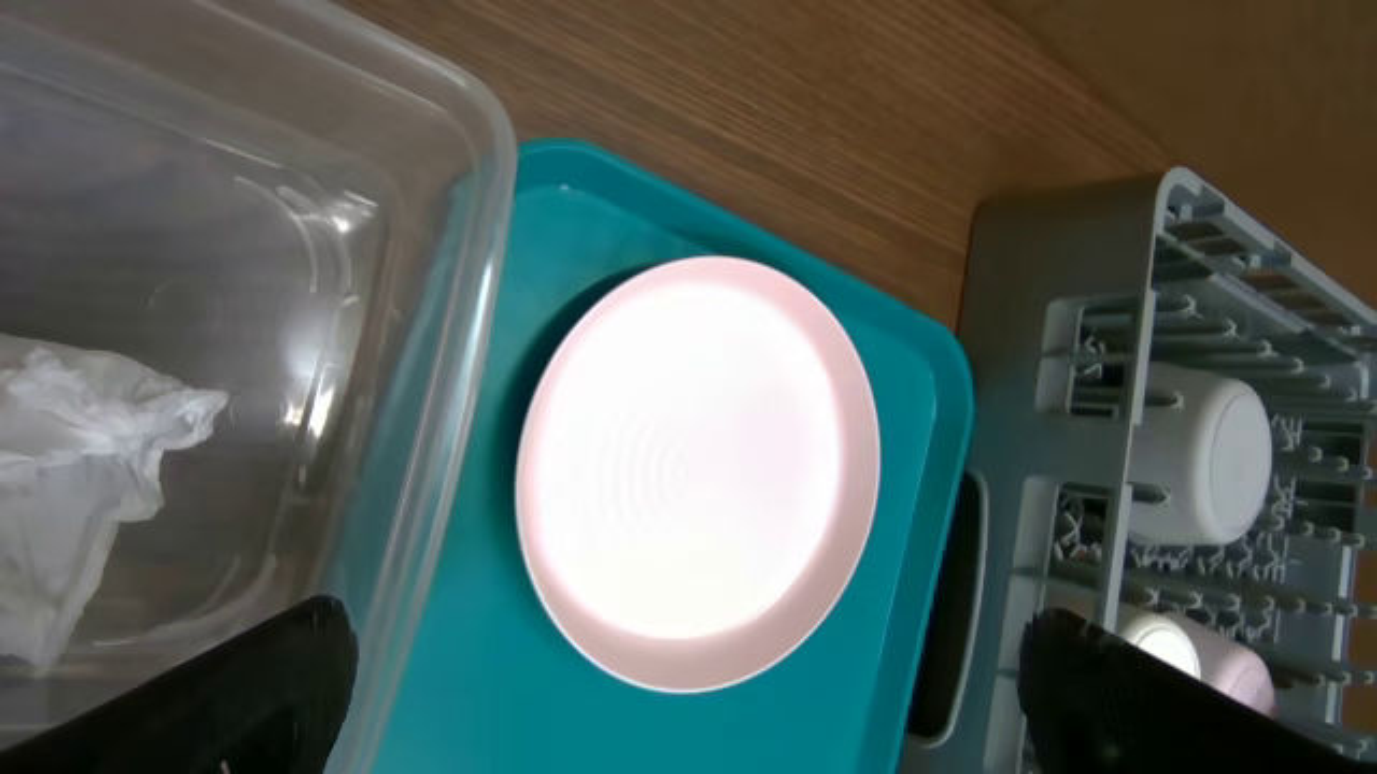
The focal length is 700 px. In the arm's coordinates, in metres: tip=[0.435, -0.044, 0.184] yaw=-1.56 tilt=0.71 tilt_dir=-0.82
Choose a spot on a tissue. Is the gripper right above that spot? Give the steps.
Tissue: at (97, 411)
Where the gripper would land: (411, 475)
Offset right in the picture ≈ -0.083 m
Offset up in the picture ≈ 0.027 m
Picture right, in the arm's axes = (cos(yaw), sin(yaw)) = (cos(-1.56), sin(-1.56)) = (0.011, -1.000)
Picture up, in the arm's axes = (-sin(yaw), cos(yaw)) = (1.000, 0.011)
Move = offset right × picture right + offset up × picture up = -0.083 × (0.011, -1.000) + 0.027 × (1.000, 0.011) = (0.026, 0.083) m
Goal = tip + move = (0.435, -0.044) + (0.026, 0.083) = (0.461, 0.039) m
Distance to move = √(0.026² + 0.083²) = 0.087 m
Lined up (within 0.02 m)? 0.087 ≥ 0.02, so no
